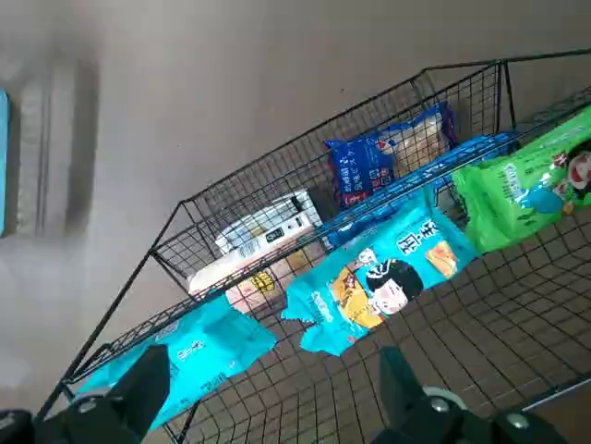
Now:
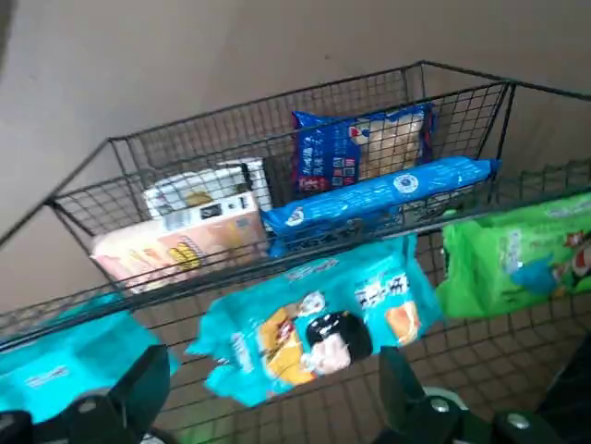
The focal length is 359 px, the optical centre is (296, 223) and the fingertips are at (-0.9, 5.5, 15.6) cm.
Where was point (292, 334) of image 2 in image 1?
[356, 284]
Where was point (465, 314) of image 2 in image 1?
[496, 247]
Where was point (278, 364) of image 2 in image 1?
[351, 310]
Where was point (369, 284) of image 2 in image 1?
[406, 234]
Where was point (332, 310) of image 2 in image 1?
[383, 260]
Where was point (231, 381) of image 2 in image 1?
[319, 339]
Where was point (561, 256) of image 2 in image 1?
[557, 176]
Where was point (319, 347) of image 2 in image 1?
[380, 291]
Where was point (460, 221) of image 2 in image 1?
[462, 169]
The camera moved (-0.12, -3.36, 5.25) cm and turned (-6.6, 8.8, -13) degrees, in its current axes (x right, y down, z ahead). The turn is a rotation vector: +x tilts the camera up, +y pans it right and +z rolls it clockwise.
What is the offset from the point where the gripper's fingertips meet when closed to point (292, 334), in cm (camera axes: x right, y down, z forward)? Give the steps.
Match in image 1: (356, 284)
Lens distortion: small
Corrected for the turn = (356, 284) rotated by (6.6, -8.8, 13) degrees = (290, 247)
Shift in y = 247 − 334 = -87 px
Pixels from centre = 247 − 223 = 24 px
Depth = (focal length × move down − pixels from centre × move ahead) ÷ shift = (359 × (-3.36) − 24 × 5.25) ÷ (-87) = (-1206.24 − 126) ÷ (-87) = -1332.24 ÷ (-87) = 15.3 cm
Right of the camera = (x − centre x) × depth ÷ focal length = (292 − 296) × 15.3 ÷ 359 = -0.2 cm
Down from the camera = (y − centre y) × depth ÷ focal length = (334 − 223) × 15.3 ÷ 359 = 4.7 cm
Offset = (right, down, depth) − fingertips = (-0.2, 4.7, 15.3) − (-0.9, 5.5, 15.6) = (0.7, -0.8, -0.3) cm
If I closed now, would that point be between the fingertips? yes
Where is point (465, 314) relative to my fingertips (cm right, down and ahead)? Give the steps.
Match in image 1: (496, 247)
Lens distortion: small
Corrected for the turn = (496, 247) rotated by (6.6, -8.8, 13) degrees = (423, 241)
Shift in y = 241 − 314 = -73 px
Pixels from centre = 241 − 223 = 18 px
Depth = (focal length × move down − pixels from centre × move ahead) ÷ shift = (359 × (-3.36) − 18 × 5.25) ÷ (-73) = (-1206.24 − 94.5) ÷ (-73) = -1300.74 ÷ (-73) = 17.8 cm
Right of the camera = (x − centre x) × depth ÷ focal length = (465 − 296) × 17.8 ÷ 359 = 8.4 cm
Down from the camera = (y − centre y) × depth ÷ focal length = (314 − 223) × 17.8 ÷ 359 = 4.5 cm
Offset = (right, down, depth) − fingertips = (8.4, 4.5, 17.8) − (-0.9, 5.5, 15.6) = (9.3, -1.0, 2.2) cm
If I closed now, would that point be between the fingertips? no
